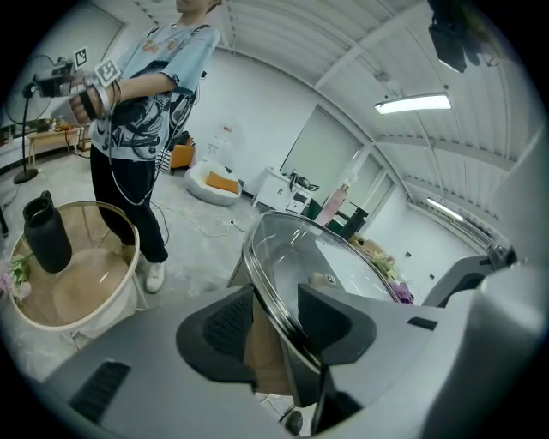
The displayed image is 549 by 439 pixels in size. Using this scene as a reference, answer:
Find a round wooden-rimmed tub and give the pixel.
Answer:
(77,291)

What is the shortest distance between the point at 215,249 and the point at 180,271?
40.9cm

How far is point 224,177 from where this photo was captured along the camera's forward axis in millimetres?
2203

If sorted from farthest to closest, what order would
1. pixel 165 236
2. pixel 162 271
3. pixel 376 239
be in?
pixel 376 239 > pixel 165 236 > pixel 162 271

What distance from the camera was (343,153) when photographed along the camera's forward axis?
2780 millimetres

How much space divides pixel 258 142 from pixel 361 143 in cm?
261.1

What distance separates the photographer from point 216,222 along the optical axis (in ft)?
5.002

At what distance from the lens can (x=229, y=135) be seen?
2.122 m

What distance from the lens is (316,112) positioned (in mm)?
2276

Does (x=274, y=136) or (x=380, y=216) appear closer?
(x=274, y=136)

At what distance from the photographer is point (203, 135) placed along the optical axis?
2164mm

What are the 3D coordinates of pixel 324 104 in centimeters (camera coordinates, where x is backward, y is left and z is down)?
(-213.5, -109.0, -254.0)

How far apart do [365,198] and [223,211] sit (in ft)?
12.425

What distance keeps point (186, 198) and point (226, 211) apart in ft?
1.960

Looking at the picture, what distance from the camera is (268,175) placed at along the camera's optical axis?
229.9 cm

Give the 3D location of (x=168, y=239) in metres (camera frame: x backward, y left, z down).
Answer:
(-0.956, 0.940, 0.168)

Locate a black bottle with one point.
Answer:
(45, 231)

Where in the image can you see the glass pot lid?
(300, 249)

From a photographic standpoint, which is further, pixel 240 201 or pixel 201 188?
pixel 240 201

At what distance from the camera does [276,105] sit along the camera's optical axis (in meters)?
2.097
